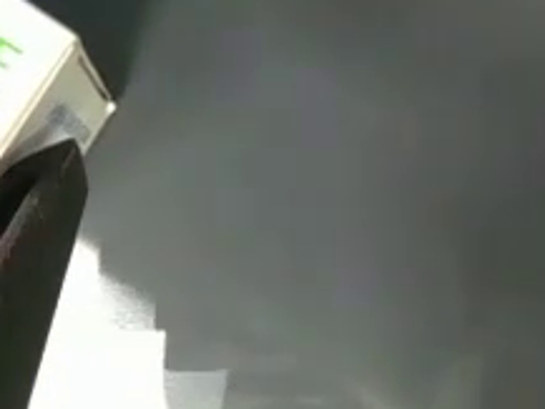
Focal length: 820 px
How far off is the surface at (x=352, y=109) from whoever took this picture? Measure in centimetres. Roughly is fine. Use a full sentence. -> The depth of the surface at (x=352, y=109) is 19 cm.
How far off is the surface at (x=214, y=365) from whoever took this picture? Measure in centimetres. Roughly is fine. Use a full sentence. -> The depth of the surface at (x=214, y=365) is 18 cm.
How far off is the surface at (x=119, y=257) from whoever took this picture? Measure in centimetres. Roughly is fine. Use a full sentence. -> The depth of the surface at (x=119, y=257) is 18 cm.
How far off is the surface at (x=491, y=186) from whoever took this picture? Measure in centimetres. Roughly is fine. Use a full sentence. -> The depth of the surface at (x=491, y=186) is 20 cm.
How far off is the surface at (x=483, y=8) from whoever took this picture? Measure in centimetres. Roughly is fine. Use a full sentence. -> The depth of the surface at (x=483, y=8) is 20 cm.
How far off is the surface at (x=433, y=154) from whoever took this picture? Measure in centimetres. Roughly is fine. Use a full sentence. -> The depth of the surface at (x=433, y=154) is 20 cm.
